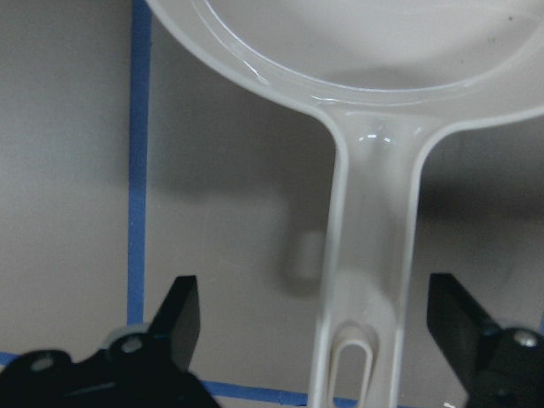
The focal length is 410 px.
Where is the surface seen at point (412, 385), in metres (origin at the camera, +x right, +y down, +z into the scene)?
(0.082, 0.106, 0.238)

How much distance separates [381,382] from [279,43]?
0.553 ft

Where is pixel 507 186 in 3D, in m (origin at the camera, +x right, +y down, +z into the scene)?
(0.125, -0.009, 0.214)

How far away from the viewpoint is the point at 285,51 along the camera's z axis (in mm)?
205

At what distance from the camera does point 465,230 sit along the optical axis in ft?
0.722

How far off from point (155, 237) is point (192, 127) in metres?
0.066

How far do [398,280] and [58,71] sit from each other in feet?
0.677

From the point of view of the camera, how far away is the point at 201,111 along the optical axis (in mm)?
220

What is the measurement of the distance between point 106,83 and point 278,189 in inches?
4.29

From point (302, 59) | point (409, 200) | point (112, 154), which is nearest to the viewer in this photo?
point (409, 200)

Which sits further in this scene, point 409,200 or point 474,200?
point 474,200

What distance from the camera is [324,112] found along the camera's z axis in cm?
17.1

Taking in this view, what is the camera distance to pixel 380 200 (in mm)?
181

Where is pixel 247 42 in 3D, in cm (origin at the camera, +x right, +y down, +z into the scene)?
(-1.2, -8.2, 20.6)

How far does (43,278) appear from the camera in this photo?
243mm

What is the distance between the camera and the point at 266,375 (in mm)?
241

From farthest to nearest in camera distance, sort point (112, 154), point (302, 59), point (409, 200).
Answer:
point (112, 154)
point (302, 59)
point (409, 200)

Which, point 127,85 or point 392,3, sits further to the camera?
point 127,85

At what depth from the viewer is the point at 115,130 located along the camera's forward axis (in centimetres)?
22.5

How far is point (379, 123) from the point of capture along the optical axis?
0.585ft

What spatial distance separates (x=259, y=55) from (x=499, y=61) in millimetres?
119

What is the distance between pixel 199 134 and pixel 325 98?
74 millimetres
